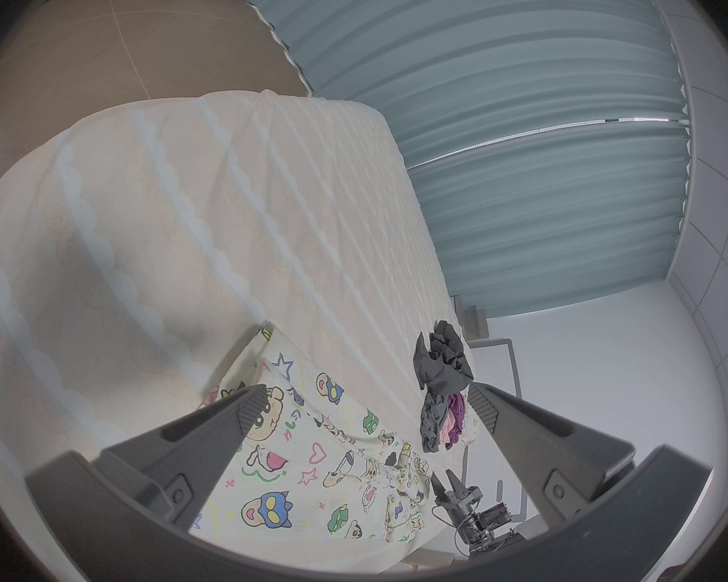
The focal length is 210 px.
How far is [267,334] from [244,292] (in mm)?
45

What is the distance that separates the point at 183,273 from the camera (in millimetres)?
136

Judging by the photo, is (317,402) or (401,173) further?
(401,173)

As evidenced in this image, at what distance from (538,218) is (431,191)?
0.816m

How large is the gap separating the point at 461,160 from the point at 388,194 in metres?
0.870

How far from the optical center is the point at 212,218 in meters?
0.161

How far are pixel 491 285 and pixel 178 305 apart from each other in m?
2.086

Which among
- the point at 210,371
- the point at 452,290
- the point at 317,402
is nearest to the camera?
the point at 210,371

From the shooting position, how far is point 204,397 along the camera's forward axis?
0.131m

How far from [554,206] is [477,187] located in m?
0.604

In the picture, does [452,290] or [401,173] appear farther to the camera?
[452,290]

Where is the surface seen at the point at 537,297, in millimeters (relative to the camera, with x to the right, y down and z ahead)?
(1632, 71, 1671)

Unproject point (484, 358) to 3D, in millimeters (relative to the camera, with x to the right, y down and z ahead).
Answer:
(1080, 617, 1730)

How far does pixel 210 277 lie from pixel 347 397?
217mm

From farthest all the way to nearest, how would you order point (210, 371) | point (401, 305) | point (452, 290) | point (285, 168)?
point (452, 290) → point (401, 305) → point (285, 168) → point (210, 371)

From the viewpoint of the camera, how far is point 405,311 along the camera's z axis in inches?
22.55

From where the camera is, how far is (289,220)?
0.250 m

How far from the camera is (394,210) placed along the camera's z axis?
2.156 ft

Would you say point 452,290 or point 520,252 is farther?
point 452,290

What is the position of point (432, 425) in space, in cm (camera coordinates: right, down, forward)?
(19.3, 38.3, 53.7)

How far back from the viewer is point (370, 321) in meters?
0.386

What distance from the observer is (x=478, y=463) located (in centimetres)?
114.8

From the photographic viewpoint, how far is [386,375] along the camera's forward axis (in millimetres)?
406
